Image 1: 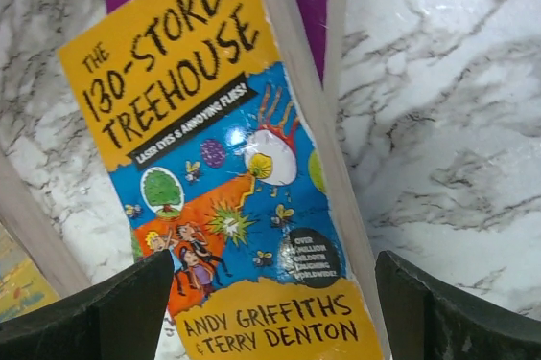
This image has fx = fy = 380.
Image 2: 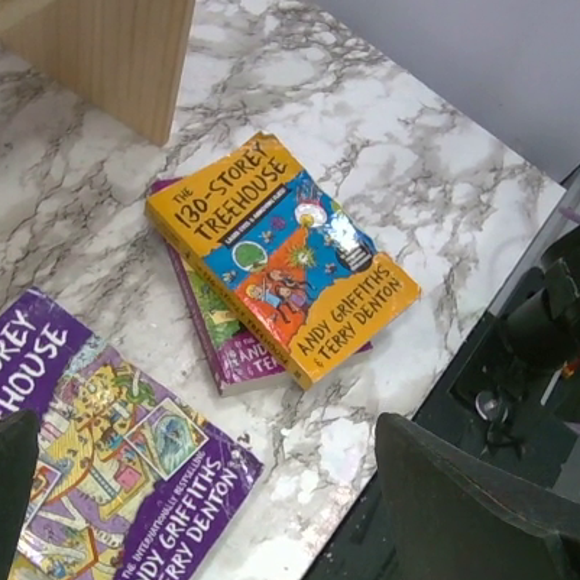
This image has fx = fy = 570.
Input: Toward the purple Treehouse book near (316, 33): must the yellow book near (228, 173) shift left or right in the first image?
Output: right
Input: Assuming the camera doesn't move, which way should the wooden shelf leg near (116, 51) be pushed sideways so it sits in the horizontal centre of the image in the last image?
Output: right
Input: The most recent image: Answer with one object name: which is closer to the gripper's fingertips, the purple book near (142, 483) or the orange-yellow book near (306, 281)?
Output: the purple book
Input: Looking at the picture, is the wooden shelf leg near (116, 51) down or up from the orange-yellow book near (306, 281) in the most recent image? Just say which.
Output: up
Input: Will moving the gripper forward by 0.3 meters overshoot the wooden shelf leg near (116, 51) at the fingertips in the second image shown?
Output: no
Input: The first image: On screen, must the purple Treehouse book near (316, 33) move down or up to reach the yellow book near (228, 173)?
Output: down
